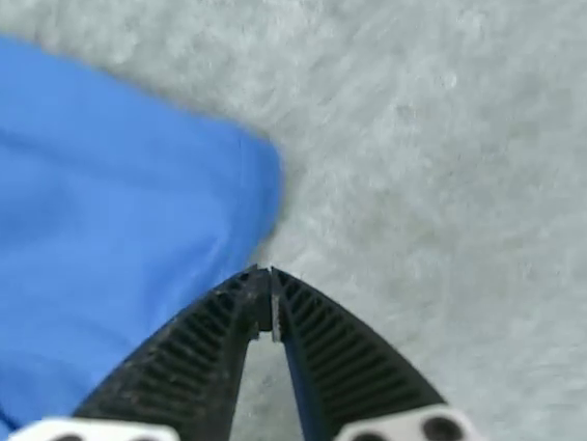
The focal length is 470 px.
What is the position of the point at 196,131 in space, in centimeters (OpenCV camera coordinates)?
(-4.0, -3.7, 19.3)

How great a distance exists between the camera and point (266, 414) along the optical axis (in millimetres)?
228

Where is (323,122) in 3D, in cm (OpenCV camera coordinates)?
(1.3, -4.3, 20.5)

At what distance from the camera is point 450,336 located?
248mm

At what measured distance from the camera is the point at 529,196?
0.794 feet

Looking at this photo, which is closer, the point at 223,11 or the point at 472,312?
the point at 223,11

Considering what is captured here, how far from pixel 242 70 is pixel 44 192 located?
0.09 m

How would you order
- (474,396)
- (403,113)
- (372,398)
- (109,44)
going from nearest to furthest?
(372,398)
(109,44)
(403,113)
(474,396)

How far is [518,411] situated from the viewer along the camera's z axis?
27.1cm

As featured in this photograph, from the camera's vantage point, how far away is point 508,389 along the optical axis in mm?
266

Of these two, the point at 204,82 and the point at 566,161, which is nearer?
the point at 204,82

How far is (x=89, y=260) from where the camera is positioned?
0.640 feet

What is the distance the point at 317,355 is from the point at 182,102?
5.10 inches

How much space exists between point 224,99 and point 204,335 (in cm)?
11.9

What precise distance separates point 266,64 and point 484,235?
138 millimetres

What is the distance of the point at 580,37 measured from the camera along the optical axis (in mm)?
227

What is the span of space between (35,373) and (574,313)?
0.27m

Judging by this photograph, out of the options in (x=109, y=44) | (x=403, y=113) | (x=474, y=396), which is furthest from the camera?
(x=474, y=396)

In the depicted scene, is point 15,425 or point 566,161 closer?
point 15,425

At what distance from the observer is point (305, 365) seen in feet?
0.32

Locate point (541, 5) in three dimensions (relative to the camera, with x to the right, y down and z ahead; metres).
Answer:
(0.117, -0.101, 0.219)

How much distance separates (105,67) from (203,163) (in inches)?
2.02

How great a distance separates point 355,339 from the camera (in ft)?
0.34
